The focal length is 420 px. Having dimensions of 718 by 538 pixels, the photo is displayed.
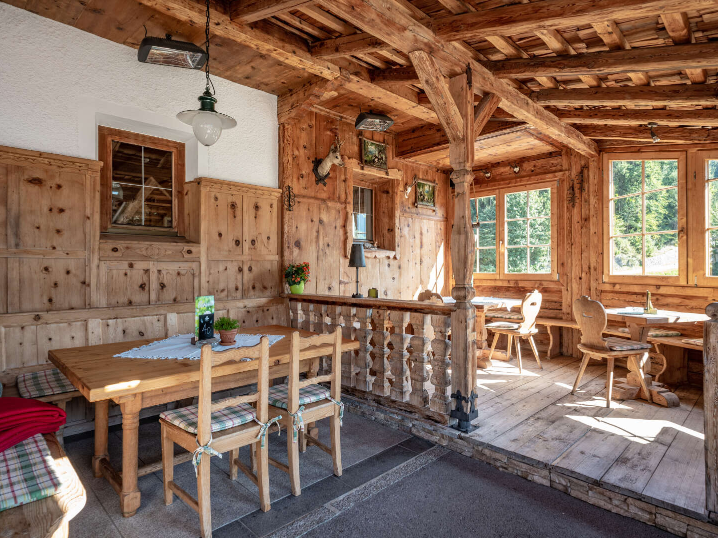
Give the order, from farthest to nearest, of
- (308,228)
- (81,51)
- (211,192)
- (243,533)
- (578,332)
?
(578,332) > (308,228) > (211,192) > (81,51) > (243,533)

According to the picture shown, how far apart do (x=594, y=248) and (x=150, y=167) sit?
5368 millimetres

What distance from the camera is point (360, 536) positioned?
6.58ft

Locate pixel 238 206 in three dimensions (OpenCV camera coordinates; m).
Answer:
(-1.21, -0.62, 4.14)

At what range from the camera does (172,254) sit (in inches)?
145

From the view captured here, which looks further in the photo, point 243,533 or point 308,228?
point 308,228

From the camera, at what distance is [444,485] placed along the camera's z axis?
247 centimetres

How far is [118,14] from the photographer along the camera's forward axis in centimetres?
303

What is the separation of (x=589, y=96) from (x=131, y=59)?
404cm

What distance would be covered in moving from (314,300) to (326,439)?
135 cm

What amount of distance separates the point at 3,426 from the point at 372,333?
2.43m

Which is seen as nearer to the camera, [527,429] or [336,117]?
[527,429]

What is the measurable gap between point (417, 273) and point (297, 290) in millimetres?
2475

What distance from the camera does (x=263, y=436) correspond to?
2.18m

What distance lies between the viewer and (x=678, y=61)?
2.90 meters

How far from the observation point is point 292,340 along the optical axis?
2244mm

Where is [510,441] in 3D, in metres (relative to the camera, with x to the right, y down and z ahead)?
(1.03, 1.17, 2.82)

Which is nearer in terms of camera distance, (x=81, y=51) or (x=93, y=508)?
(x=93, y=508)

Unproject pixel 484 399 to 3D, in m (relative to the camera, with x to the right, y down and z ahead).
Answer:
(1.13, 1.17, 3.74)

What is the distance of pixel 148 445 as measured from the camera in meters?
3.02

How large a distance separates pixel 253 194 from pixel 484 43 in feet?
8.22

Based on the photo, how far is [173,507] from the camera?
7.33ft

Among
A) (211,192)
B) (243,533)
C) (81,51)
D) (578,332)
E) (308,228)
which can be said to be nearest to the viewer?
(243,533)
